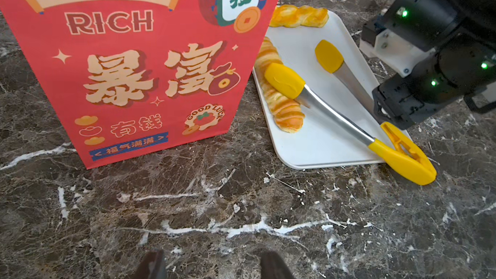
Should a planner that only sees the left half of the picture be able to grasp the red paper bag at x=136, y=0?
yes

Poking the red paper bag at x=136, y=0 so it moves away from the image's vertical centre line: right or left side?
right

